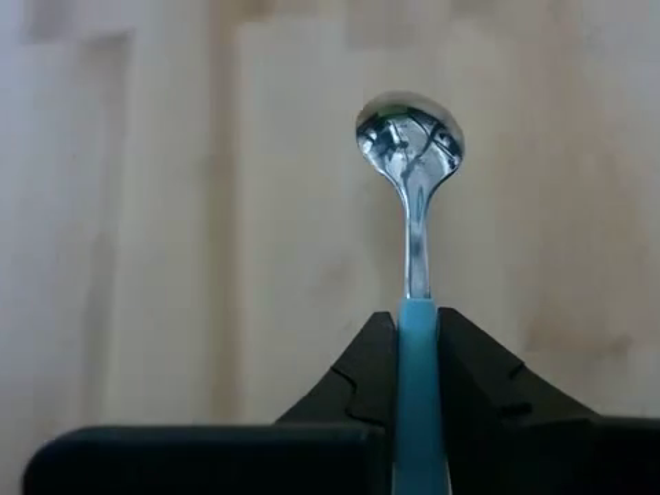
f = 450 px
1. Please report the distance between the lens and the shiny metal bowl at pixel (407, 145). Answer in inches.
4.8in
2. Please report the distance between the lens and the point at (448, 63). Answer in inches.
6.7in
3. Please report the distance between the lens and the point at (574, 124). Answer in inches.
6.1in
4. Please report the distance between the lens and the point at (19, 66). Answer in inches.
7.3in
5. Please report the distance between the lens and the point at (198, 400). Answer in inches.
5.4in
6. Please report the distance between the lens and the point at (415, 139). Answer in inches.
4.8in
